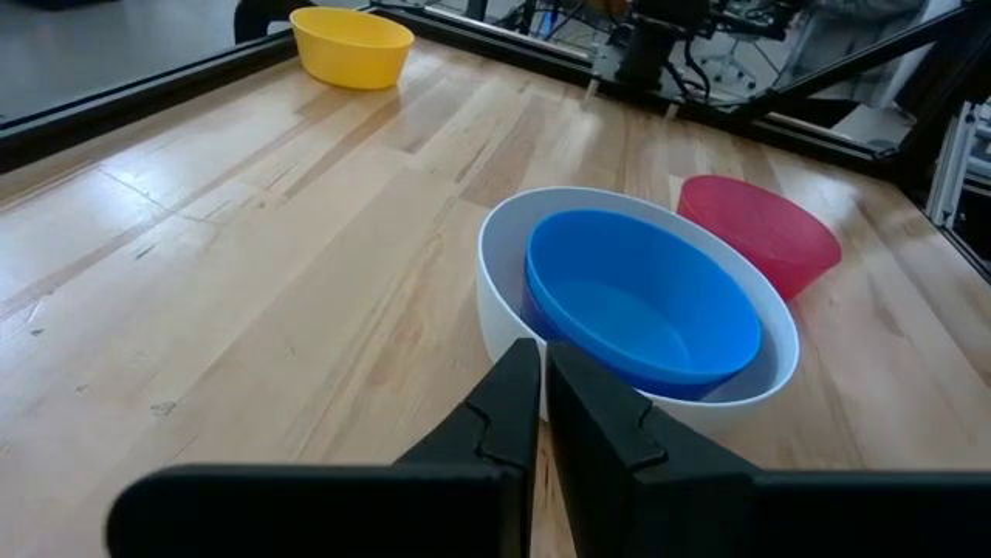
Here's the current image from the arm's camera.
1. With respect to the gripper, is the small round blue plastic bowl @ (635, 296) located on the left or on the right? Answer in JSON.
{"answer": "right"}
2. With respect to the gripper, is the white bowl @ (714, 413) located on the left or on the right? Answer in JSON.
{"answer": "right"}
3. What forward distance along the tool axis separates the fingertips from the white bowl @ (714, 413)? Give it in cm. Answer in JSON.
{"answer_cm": 6.8}
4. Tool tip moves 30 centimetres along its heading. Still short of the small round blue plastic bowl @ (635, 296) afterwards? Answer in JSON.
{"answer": false}
